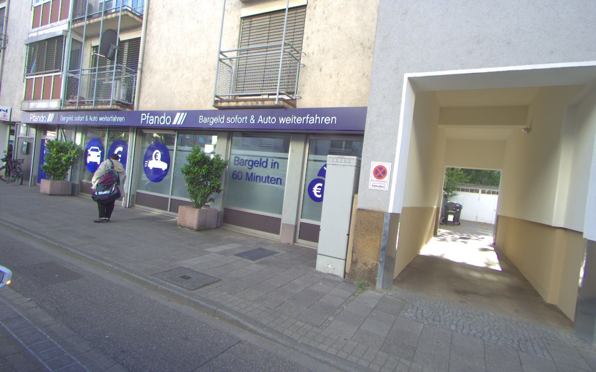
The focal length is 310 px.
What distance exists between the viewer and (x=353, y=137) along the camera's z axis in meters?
6.35

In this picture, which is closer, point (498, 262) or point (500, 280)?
point (500, 280)

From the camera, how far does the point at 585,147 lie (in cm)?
435

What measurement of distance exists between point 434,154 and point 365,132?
4.29m

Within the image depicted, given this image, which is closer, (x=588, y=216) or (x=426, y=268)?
(x=588, y=216)

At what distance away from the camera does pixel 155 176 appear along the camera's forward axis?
9279 millimetres

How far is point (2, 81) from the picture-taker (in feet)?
47.7

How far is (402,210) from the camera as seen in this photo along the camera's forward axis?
15.8 ft

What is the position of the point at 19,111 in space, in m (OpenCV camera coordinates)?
(-12.40, -3.56, 13.58)

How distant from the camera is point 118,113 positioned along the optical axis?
9317 mm

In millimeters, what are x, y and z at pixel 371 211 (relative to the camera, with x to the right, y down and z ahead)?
(1097, 258, 4660)

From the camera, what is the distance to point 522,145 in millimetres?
8662

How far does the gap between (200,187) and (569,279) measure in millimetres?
7108

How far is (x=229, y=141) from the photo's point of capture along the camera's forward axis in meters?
7.95

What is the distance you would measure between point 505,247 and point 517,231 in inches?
76.6

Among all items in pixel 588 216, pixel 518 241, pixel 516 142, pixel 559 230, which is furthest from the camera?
pixel 516 142

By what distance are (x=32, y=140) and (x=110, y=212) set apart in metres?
9.45

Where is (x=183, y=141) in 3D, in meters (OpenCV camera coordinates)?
(-4.73, -2.06, 12.47)

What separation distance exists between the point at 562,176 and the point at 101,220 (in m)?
9.00

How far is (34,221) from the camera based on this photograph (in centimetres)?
668

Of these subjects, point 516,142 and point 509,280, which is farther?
point 516,142

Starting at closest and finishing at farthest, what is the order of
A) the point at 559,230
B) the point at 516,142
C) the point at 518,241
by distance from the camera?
the point at 559,230 < the point at 518,241 < the point at 516,142

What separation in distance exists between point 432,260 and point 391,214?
3.67 meters
